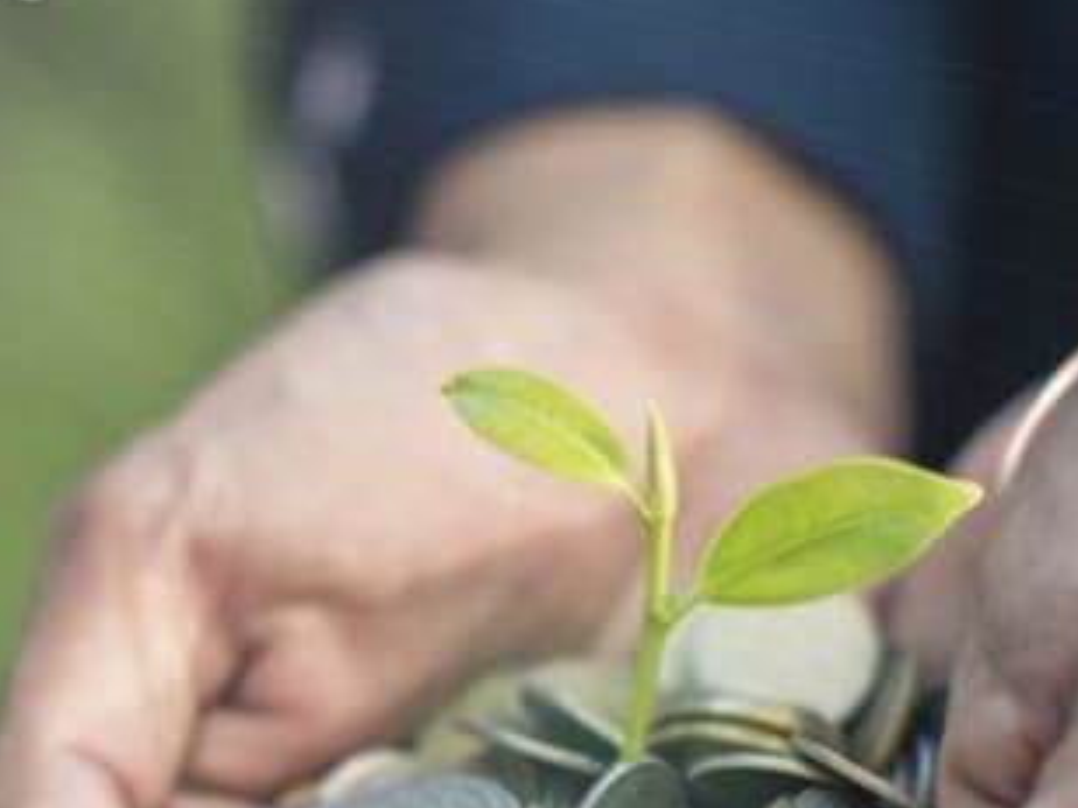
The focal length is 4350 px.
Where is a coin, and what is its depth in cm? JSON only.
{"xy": [778, 655], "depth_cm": 54.5}
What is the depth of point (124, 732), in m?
0.534
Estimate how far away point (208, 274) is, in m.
0.687
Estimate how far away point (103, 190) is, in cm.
69.3
